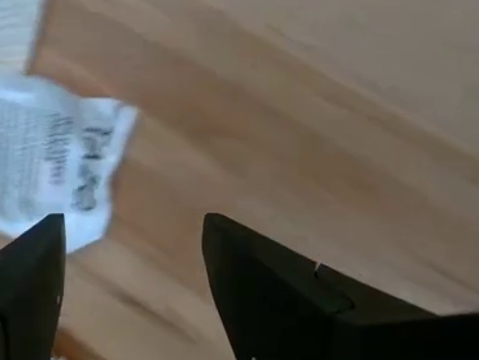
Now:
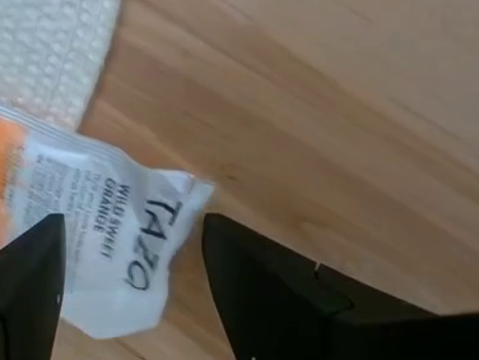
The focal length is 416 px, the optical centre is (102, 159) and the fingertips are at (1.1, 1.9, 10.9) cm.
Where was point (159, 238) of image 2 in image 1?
[99, 160]
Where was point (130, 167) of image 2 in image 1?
[69, 100]
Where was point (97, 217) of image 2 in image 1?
[48, 149]
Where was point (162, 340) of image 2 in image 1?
[105, 251]
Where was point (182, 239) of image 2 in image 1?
[118, 159]
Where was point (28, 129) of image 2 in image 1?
out of view
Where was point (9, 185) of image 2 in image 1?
out of view
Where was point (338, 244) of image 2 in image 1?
[240, 152]
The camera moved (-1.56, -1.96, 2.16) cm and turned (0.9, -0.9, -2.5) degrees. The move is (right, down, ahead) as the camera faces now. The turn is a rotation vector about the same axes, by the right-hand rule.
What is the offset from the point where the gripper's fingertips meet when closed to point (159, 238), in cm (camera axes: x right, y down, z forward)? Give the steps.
Same point in image 1: (99, 160)
Lens distortion: small
Corrected for the turn = (99, 160) rotated by (-0.9, 0.9, 2.5) degrees = (105, 167)
Disparity in y = 167 - 238 = -71 px
Pixels from centre = 167 - 159 = 8 px
Depth = (focal length * move down - pixels from centre * move ahead) / disparity = (416 * (-1.96) - 8 * 2.16) / (-71) = (-815.36 - 17.28) / (-71) = -832.64 / (-71) = 11.7 cm
Right of the camera = (x - centre x) * depth / focal length = (159 - 102) * 11.7 / 416 = 1.6 cm
Down from the camera = (y - centre y) * depth / focal length = (238 - 159) * 11.7 / 416 = 2.2 cm
Offset = (right, down, depth) - fingertips = (1.6, 2.2, 11.7) - (1.1, 1.9, 10.9) = (0.5, 0.3, 0.8) cm
If I closed now, would that point be between the fingertips? maybe
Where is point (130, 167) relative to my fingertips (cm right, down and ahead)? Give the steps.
Same point in image 1: (69, 100)
Lens distortion: small
Corrected for the turn = (69, 100) rotated by (-0.9, 0.9, 2.5) degrees = (78, 105)
Disparity in y = 105 - 167 = -62 px
Pixels from centre = 105 - 159 = -54 px
Depth = (focal length * move down - pixels from centre * move ahead) / disparity = (416 * (-1.96) - (-54) * 2.16) / (-62) = (-815.36 - (-116.64)) / (-62) = -698.72 / (-62) = 11.3 cm
Right of the camera = (x - centre x) * depth / focal length = (130 - 102) * 11.3 / 416 = 0.8 cm
Down from the camera = (y - centre y) * depth / focal length = (167 - 159) * 11.3 / 416 = 0.2 cm
Offset = (right, down, depth) - fingertips = (0.8, 0.2, 11.3) - (1.1, 1.9, 10.9) = (-0.3, -1.7, 0.4) cm
If I closed now, would that point be between the fingertips? maybe
